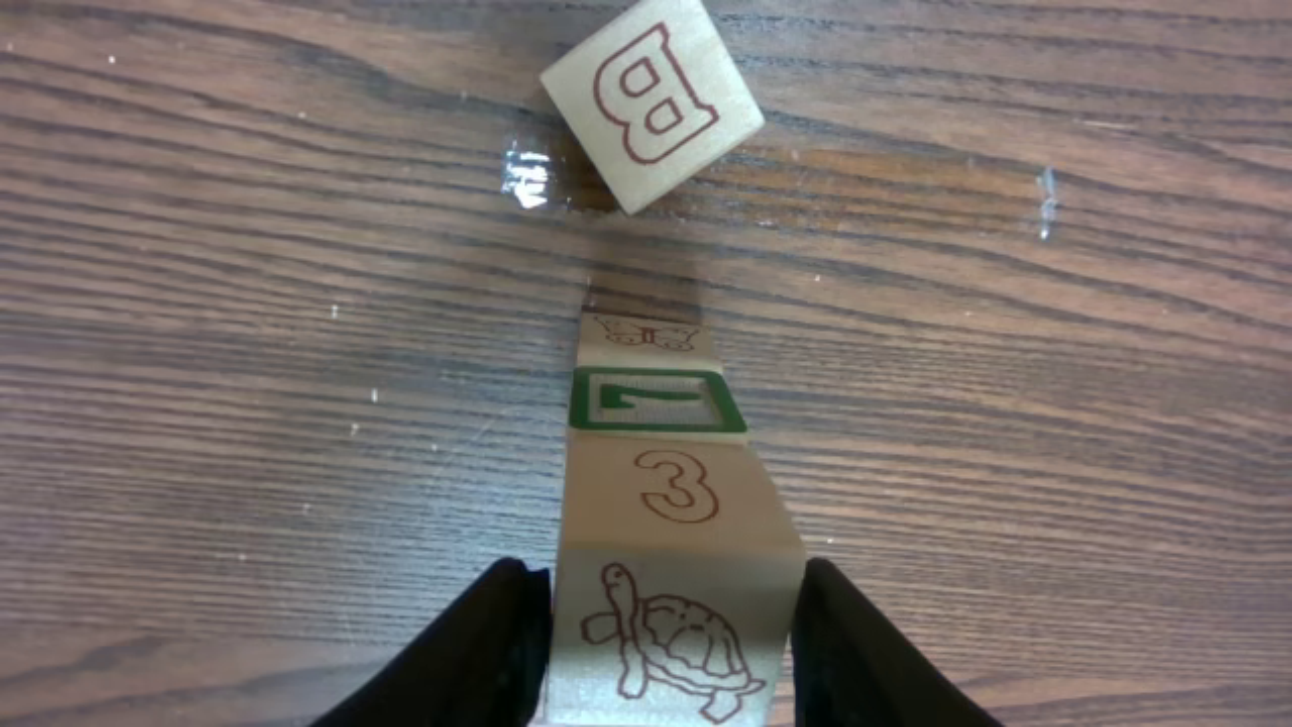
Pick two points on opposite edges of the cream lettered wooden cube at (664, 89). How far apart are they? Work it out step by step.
True span ≈ 2.9 cm
Endpoints: (583, 142), (725, 50)
Apparent span = sqrt((725 - 583)^2 + (142 - 50)^2) = 169 px
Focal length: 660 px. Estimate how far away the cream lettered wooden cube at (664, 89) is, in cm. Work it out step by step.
Distance from the camera = focal length * true span / apparent span = 660 * 2.9 / 169 = 11.3 cm
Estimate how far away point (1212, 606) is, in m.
0.206
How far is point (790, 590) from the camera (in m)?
0.081
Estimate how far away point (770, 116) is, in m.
0.147
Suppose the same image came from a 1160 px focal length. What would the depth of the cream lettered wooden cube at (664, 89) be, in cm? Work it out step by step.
Distance from the camera = focal length * true span / apparent span = 1160 * 2.9 / 169 = 19.9 cm
